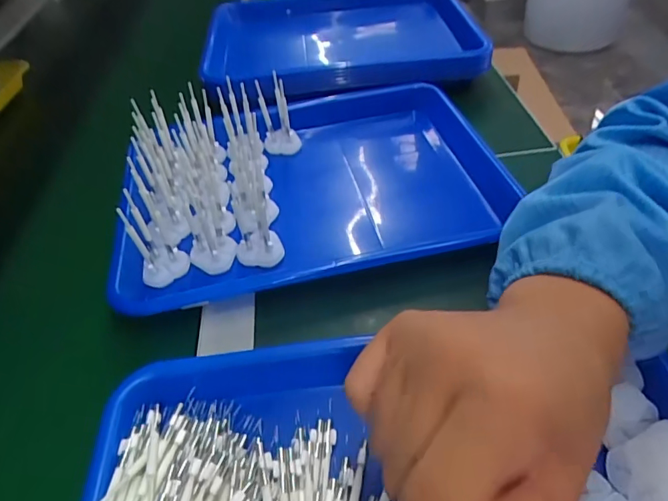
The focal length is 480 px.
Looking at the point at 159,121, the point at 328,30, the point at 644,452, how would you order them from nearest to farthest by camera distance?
the point at 644,452 < the point at 159,121 < the point at 328,30

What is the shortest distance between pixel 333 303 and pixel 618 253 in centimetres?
19.7

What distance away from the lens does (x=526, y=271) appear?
263 millimetres

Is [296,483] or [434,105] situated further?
[434,105]

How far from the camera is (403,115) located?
21.13 inches

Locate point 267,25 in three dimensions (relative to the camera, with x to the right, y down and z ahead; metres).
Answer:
(-0.097, -0.328, 0.698)

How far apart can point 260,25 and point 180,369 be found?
565mm

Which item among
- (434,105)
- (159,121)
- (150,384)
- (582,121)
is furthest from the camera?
(582,121)

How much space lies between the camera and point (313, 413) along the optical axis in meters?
0.293

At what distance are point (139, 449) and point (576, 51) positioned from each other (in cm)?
248.3

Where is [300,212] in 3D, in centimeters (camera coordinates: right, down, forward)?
(-3.1, -3.5, 43.4)

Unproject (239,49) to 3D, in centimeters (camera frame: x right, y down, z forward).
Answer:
(-14.1, -30.0, 71.3)

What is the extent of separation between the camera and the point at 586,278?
23.7 cm

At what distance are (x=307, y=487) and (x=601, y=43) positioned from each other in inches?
102.87

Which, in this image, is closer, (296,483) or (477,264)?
(296,483)

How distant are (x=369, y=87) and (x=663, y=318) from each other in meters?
0.383

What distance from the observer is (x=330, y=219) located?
1.400ft

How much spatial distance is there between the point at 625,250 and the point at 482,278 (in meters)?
0.146

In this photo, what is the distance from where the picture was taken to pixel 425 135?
0.534 m

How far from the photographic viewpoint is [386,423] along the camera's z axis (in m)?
0.190

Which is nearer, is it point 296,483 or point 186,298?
point 296,483

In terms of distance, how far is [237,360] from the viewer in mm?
297

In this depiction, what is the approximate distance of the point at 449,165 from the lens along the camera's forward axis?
492mm
